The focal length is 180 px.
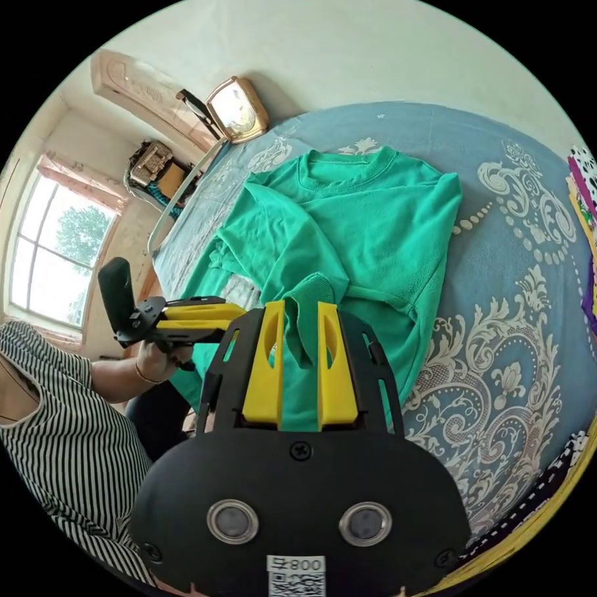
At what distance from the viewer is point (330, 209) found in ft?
1.308

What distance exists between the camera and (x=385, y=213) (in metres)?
0.323

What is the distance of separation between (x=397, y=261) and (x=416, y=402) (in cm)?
23.1

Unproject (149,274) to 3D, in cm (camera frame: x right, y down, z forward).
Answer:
(-337.1, -57.7, 334.6)

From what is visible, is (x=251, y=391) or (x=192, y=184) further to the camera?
(x=192, y=184)

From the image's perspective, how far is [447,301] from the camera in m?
0.233

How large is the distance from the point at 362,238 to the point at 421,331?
205mm

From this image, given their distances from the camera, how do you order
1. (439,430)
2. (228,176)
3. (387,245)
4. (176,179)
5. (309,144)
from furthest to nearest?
(176,179)
(228,176)
(309,144)
(387,245)
(439,430)

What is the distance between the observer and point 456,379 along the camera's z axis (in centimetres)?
19.2

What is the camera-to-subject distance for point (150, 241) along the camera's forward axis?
109.8 centimetres

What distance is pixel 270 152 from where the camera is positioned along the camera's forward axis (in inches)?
28.35

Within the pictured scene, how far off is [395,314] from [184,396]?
628 millimetres

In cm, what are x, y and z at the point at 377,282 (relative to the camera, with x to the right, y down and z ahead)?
(13.2, -2.8, 29.1)

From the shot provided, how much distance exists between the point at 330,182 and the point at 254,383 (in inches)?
20.65

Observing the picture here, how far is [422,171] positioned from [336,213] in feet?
0.759

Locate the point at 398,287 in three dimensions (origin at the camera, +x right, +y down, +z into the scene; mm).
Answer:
(160, -19, 269)

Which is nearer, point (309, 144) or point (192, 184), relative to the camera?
point (309, 144)

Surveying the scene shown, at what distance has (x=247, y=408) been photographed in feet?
0.193

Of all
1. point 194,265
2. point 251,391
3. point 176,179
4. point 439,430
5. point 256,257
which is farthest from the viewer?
point 176,179

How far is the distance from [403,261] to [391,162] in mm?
263

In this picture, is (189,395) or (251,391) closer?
(251,391)

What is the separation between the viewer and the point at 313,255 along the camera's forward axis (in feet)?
1.154

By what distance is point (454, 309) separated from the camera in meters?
0.223
